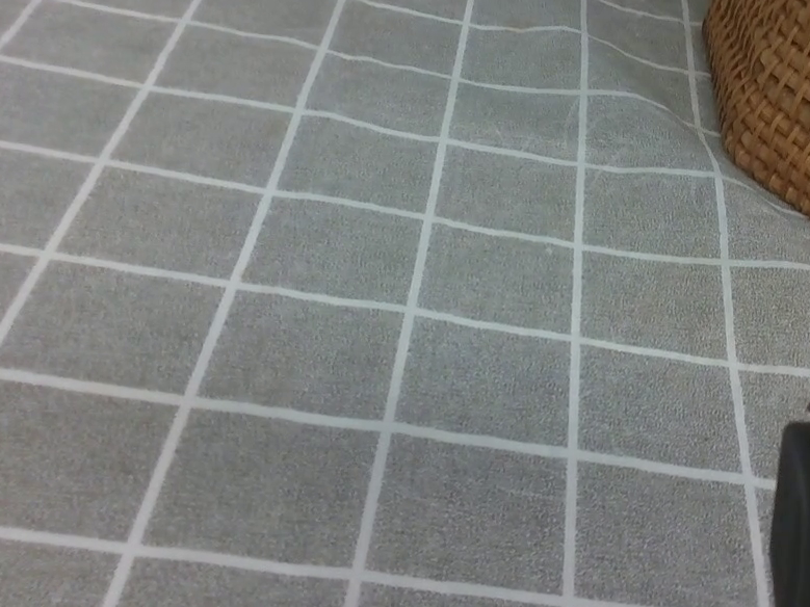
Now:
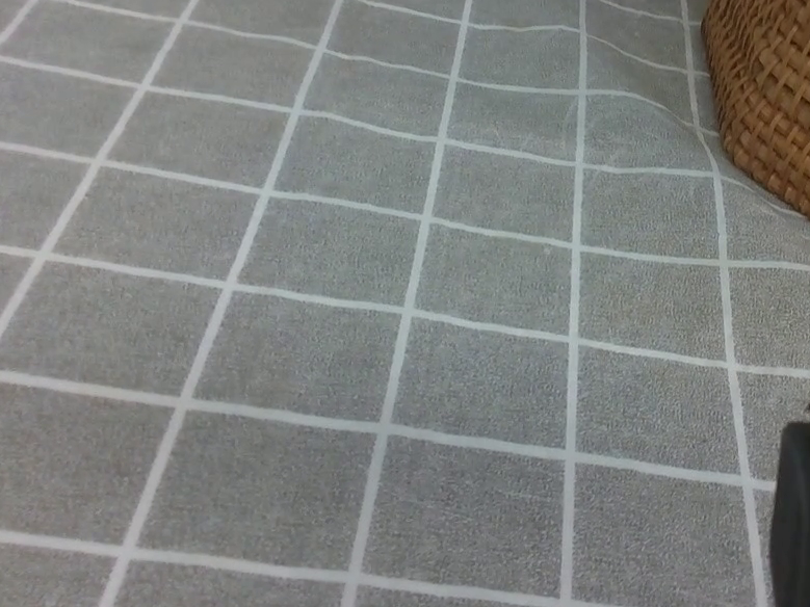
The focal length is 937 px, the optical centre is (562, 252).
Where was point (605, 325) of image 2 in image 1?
[607, 324]
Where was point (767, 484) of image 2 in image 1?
[769, 483]
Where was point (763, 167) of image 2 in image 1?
[764, 168]
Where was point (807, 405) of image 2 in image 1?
[808, 404]
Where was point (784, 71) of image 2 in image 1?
[785, 71]
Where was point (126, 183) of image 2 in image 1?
[129, 182]
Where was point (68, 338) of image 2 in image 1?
[72, 336]
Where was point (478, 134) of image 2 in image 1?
[480, 134]
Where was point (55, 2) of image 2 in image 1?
[58, 3]
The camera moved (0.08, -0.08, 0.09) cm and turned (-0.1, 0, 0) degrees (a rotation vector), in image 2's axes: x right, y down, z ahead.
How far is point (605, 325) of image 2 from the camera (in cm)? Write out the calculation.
Same point in image 1: (607, 324)
Lens distortion: small
Corrected for the turn = (607, 324) rotated by (0.1, 0, 0) degrees = (607, 322)
Disparity in y = 322 − 325 = -3 px, too small to triangulate
Depth ≈ 27.5 cm
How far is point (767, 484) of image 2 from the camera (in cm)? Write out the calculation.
Same point in image 1: (769, 483)
Lens distortion: small
Corrected for the turn = (769, 483) rotated by (0.1, 0, 0) degrees = (769, 481)
Disparity in y = 481 − 484 = -3 px, too small to triangulate
Depth ≈ 24.9 cm
